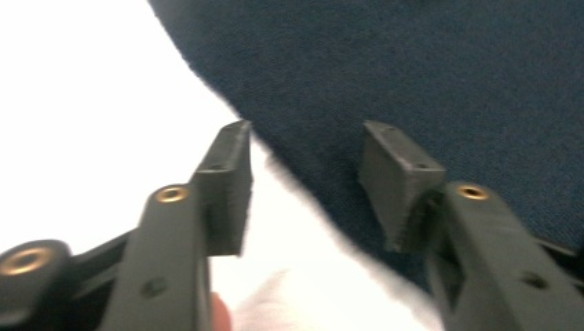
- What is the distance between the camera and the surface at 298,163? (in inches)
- About 5.6 inches.
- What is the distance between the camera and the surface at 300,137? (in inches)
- About 5.5 inches.
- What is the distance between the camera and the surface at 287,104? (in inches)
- About 5.7 inches.
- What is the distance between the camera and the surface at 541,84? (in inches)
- About 6.3 inches.
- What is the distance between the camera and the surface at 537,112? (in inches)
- About 6.2 inches.
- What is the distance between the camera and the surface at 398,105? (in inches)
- About 6.1 inches.
